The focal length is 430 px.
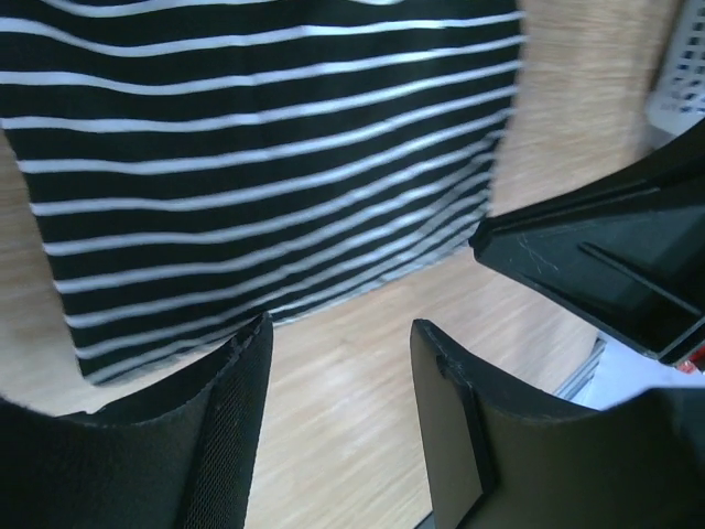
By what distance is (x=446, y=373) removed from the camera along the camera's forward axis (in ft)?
0.30

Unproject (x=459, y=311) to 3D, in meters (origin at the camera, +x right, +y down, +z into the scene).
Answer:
(0.077, 0.032, 0.312)

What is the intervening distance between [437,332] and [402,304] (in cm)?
13.8

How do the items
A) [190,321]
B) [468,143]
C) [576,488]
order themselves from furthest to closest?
[468,143]
[190,321]
[576,488]

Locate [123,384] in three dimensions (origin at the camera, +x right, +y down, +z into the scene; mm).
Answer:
(-81, 41, 151)

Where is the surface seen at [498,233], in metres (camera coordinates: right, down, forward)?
(0.054, -0.013, 0.161)

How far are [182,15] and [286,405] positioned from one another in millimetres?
173

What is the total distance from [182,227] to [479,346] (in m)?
0.29

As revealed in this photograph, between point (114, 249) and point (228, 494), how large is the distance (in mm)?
78

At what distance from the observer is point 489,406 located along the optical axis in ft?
0.23

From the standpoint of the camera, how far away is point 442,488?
96 millimetres

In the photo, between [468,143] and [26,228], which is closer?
[26,228]

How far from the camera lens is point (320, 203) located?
0.17 metres

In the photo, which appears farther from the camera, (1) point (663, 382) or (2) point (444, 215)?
(1) point (663, 382)

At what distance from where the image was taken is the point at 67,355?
0.14m

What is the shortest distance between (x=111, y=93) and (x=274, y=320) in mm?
103

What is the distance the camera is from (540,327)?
1.494ft

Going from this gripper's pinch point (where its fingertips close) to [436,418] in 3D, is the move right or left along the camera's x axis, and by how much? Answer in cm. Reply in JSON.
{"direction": "right", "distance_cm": 2.3}

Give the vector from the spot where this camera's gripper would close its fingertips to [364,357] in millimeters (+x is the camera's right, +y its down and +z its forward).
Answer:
(9, 34, 102)

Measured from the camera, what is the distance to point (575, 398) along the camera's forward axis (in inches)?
28.07

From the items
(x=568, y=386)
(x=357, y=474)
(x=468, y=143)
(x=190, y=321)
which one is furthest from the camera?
(x=568, y=386)

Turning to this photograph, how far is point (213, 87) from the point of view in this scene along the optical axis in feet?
0.42

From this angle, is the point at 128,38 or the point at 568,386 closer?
the point at 128,38

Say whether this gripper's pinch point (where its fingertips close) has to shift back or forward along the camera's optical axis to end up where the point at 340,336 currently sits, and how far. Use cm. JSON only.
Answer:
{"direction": "forward", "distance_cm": 8.0}

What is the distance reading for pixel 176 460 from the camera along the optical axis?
0.06 m

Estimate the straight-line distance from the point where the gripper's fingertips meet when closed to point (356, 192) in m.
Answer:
0.06

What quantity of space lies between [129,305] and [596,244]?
16.1cm
